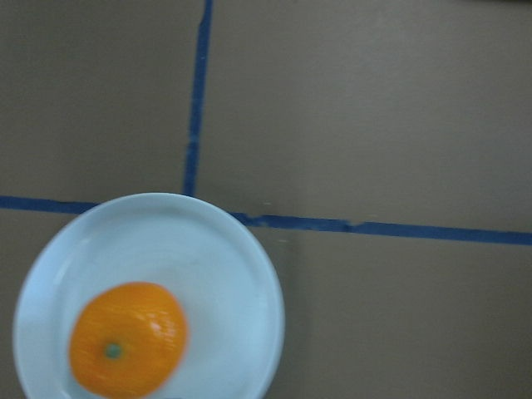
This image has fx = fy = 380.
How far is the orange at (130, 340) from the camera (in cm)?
25.9
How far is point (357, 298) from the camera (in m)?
0.293
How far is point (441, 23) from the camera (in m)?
0.323
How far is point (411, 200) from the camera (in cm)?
30.3
